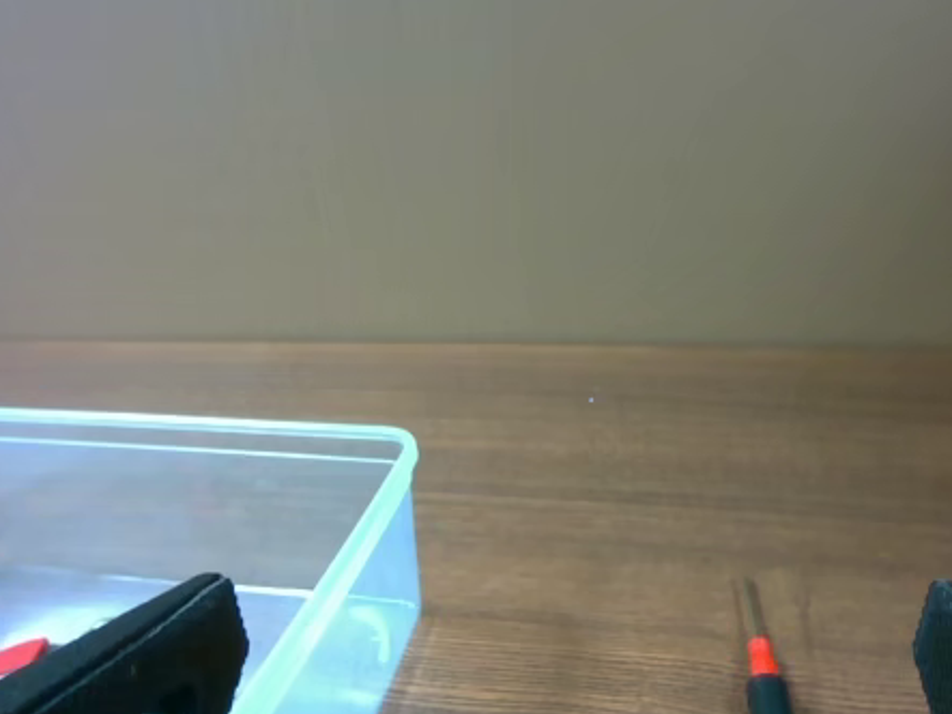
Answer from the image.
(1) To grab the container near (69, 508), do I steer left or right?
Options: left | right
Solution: left
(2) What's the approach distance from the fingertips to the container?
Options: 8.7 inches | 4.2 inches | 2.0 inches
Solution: 8.7 inches
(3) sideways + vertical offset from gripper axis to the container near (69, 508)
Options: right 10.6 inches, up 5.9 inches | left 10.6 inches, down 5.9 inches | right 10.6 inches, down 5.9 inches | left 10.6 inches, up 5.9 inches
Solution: left 10.6 inches, down 5.9 inches
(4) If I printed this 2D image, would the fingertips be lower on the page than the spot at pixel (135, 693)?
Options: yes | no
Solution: no
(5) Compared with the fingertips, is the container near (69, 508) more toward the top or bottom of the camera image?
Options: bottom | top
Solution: top
